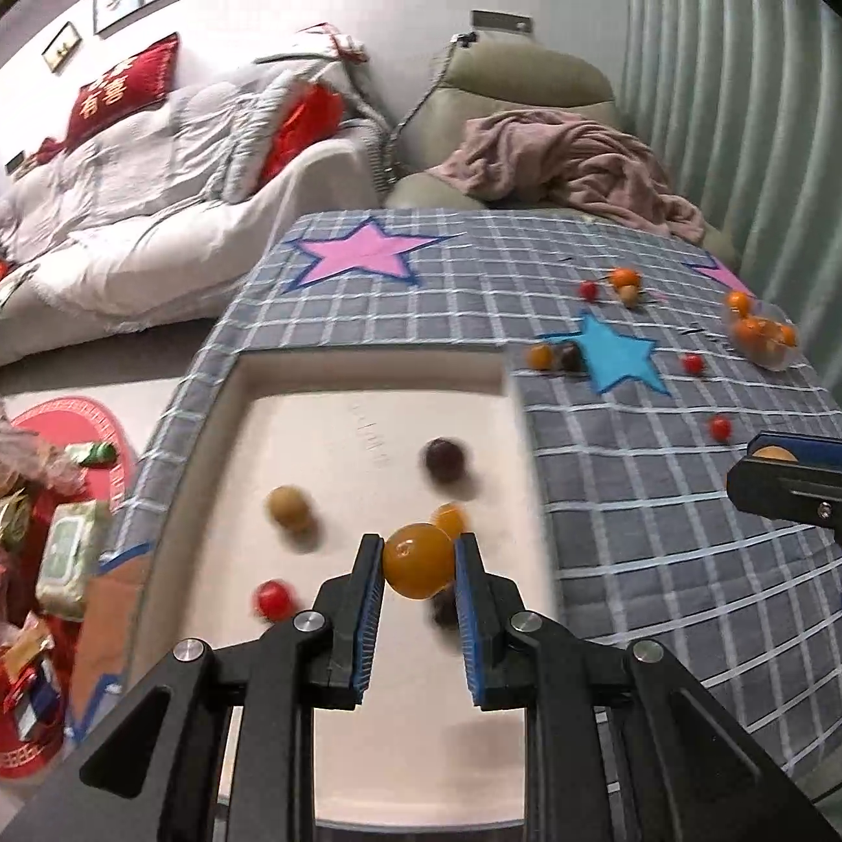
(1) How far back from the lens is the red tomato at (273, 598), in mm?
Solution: around 179 millimeters
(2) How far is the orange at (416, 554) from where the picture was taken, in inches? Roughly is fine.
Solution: around 4 inches
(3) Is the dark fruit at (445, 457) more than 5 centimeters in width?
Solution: no
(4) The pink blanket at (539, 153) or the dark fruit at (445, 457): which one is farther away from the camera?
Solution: the pink blanket
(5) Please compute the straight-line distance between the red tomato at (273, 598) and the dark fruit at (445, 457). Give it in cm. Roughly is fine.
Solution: around 12 centimeters
